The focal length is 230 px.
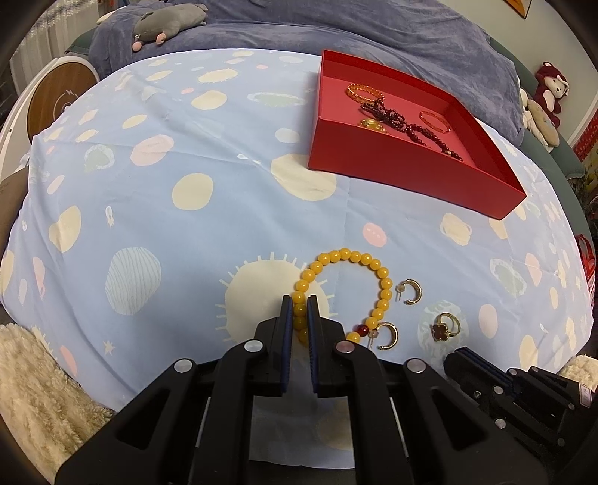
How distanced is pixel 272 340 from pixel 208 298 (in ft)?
0.186

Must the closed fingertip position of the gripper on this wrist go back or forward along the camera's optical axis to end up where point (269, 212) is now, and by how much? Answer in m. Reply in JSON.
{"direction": "forward", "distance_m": 0.024}

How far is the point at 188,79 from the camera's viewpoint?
0.840 feet

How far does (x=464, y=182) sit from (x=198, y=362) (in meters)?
0.241

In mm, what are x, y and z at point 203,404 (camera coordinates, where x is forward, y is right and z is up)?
(63, -35, -59)

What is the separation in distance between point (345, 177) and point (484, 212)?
0.165 meters

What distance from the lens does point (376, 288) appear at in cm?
13.8

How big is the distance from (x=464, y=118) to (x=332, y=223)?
1.035 ft

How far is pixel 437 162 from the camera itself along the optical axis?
15.1 centimetres

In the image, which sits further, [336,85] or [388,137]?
[336,85]

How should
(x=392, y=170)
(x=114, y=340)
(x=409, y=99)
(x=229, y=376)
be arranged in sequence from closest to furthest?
1. (x=229, y=376)
2. (x=114, y=340)
3. (x=392, y=170)
4. (x=409, y=99)

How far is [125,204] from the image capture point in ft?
0.464

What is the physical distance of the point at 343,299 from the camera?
132 millimetres

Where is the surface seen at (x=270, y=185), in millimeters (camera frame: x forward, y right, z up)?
(166, -22, 42)

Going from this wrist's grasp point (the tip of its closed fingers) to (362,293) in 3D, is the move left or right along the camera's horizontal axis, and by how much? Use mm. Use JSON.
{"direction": "right", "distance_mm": 39}

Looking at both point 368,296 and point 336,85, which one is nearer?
point 368,296

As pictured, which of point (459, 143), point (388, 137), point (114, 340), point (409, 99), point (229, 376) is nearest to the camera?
point (229, 376)

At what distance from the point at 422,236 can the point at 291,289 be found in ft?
0.365

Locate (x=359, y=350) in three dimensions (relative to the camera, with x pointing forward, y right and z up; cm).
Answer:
(7.5, 2.2, -3.9)

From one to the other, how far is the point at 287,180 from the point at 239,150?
2.11 inches

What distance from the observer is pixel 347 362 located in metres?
0.071

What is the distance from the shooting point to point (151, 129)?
0.616 ft

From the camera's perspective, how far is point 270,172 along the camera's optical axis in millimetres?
172

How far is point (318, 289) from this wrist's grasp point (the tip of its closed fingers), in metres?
0.014

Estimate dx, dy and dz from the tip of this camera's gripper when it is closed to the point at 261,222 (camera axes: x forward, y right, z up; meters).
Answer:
(0.019, -0.025, 0.048)

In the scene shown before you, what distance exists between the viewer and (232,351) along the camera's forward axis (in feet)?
0.242
